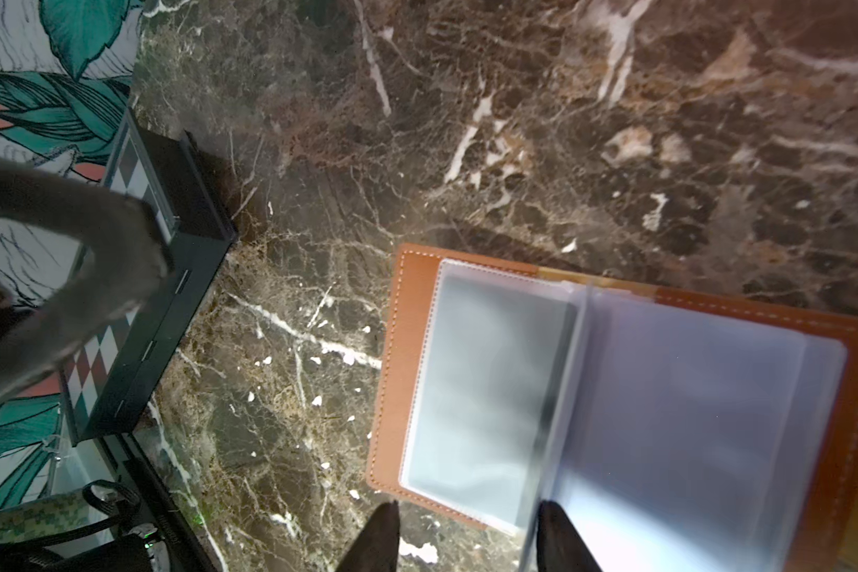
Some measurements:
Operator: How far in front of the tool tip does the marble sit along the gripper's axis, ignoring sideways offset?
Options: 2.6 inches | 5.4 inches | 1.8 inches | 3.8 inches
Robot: 2.6 inches
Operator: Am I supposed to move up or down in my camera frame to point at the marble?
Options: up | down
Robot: up
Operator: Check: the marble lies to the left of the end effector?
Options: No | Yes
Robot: No
